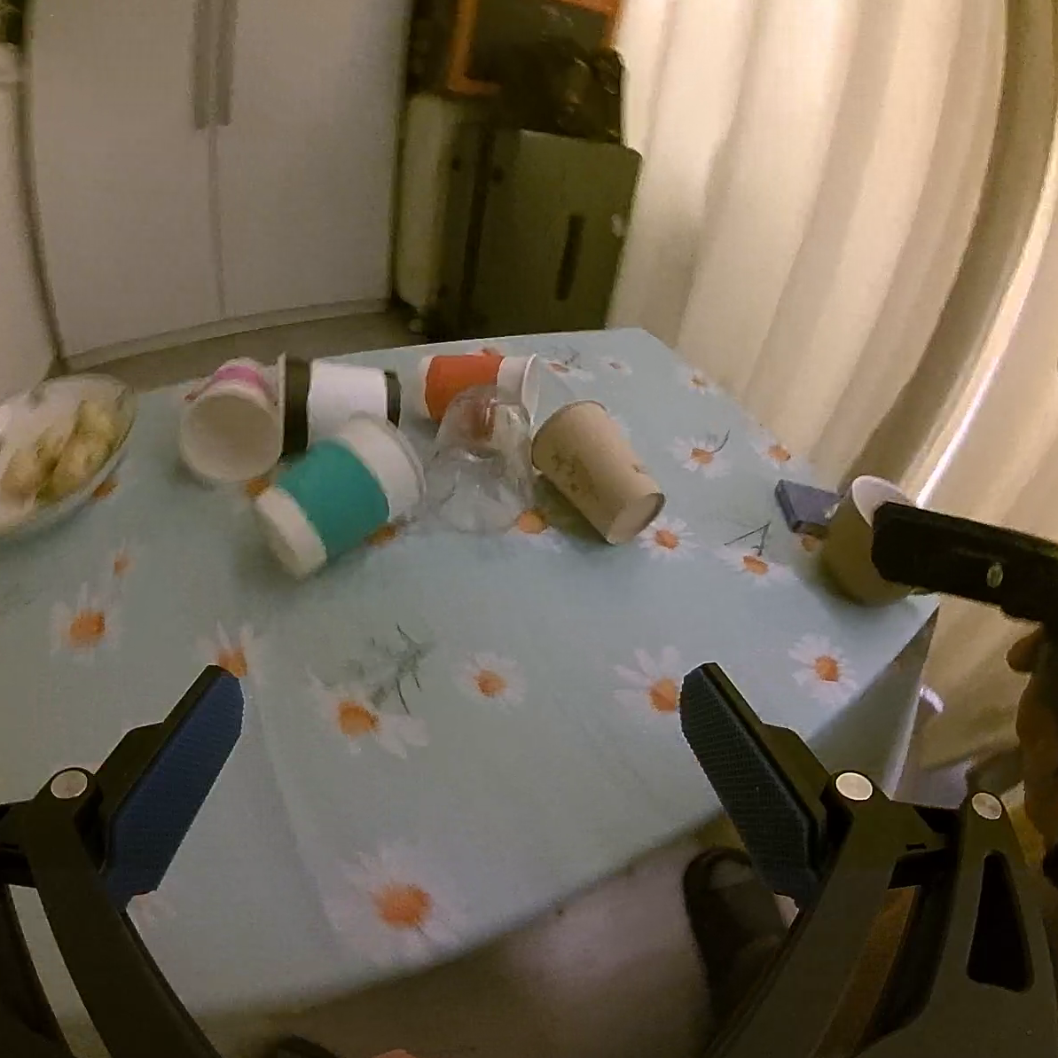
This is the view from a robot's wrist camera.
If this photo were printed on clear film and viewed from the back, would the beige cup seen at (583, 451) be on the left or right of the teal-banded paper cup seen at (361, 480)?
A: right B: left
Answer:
B
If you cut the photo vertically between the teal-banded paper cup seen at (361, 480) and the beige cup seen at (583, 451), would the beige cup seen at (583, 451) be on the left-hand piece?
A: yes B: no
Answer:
B
